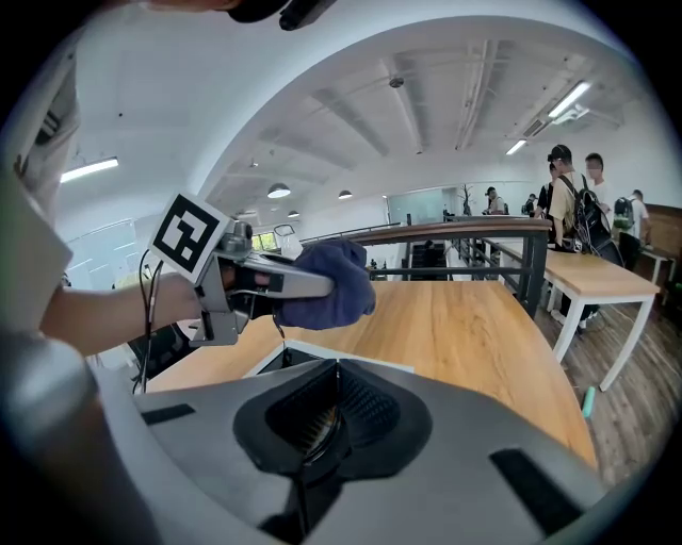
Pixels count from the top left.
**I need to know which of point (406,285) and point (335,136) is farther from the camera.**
point (335,136)

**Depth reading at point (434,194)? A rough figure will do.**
15 ft

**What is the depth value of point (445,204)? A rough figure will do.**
15 ft

